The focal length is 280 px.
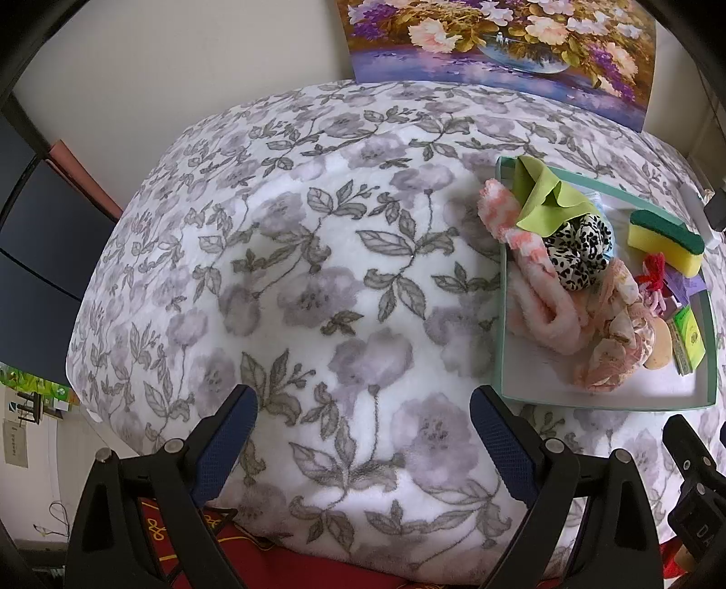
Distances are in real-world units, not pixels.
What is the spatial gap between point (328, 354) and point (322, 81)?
57.6cm

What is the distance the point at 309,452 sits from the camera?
0.632ft

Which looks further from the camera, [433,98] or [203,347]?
[433,98]

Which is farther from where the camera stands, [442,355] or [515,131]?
[515,131]

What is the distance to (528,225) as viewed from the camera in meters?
0.17

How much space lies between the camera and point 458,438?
0.18 meters

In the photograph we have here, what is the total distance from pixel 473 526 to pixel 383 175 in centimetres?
34.0

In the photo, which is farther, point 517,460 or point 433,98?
point 433,98

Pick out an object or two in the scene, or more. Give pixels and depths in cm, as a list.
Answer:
- fluffy pink sock (536, 290): 16.6 cm

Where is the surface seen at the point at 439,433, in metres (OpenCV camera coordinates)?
(0.055, 0.088, 0.180)

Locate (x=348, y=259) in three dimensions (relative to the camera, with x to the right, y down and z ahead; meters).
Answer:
(-0.012, -0.047, 0.248)

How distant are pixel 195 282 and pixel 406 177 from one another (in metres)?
0.27

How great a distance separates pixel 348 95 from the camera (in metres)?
0.38

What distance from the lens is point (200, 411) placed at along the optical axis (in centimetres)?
22.3

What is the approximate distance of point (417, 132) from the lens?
0.946ft

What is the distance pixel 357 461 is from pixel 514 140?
392 millimetres

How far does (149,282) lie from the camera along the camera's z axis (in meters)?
0.31

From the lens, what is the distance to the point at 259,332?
239 millimetres
